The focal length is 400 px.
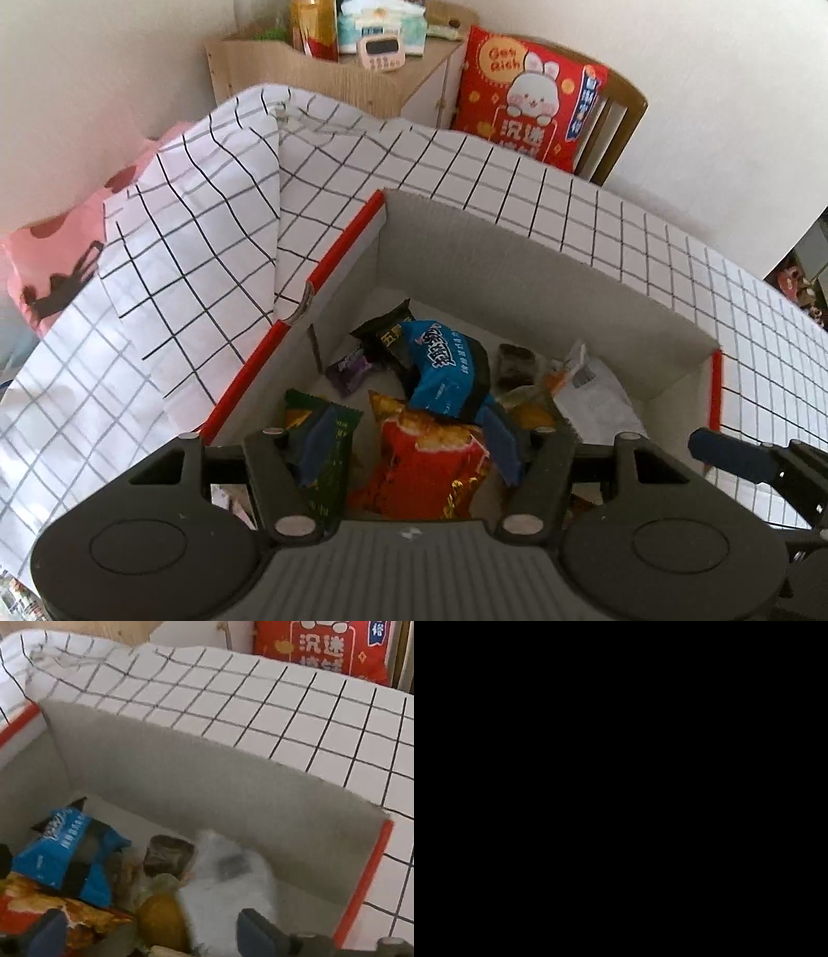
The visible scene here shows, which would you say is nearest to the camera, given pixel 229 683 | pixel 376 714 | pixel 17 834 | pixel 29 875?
pixel 29 875

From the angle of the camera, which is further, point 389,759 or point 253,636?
point 253,636

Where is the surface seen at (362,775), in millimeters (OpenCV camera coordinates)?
(143, -15, 345)

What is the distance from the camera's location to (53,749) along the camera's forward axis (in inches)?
12.62

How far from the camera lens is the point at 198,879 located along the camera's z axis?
25.6 cm

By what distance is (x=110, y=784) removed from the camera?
324mm

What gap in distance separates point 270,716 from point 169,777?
6.92 inches

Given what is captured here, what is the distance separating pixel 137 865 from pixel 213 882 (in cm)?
6.7

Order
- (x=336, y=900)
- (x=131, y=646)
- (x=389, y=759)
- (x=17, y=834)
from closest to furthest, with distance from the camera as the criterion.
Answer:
1. (x=336, y=900)
2. (x=17, y=834)
3. (x=389, y=759)
4. (x=131, y=646)

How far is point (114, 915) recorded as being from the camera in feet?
0.781

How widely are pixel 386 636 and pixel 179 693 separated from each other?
64.0 cm

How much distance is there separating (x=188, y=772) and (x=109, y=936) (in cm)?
12.1

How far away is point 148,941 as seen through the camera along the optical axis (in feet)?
0.792

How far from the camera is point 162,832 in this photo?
1.046 ft

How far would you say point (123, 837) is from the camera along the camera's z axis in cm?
32.1

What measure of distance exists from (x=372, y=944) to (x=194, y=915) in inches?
5.00

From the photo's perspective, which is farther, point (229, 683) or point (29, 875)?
point (229, 683)

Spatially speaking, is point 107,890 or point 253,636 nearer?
point 107,890

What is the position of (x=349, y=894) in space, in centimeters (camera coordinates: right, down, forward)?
(9.6, 6.7, 24.5)

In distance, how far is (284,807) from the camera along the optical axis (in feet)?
0.755

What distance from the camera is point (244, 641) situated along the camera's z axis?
901 millimetres

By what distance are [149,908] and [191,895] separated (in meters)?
0.028

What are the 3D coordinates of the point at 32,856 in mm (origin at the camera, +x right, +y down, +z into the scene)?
(-111, 42, 234)
